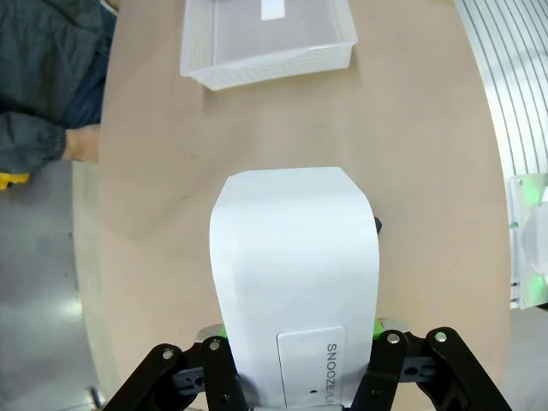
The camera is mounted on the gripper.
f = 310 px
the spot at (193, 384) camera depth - 9.7 cm
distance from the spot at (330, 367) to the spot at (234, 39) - 45.9 cm
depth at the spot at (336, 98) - 37.6 cm
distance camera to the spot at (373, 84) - 36.7 cm
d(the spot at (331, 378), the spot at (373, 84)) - 37.3 cm
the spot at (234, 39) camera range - 40.8 cm
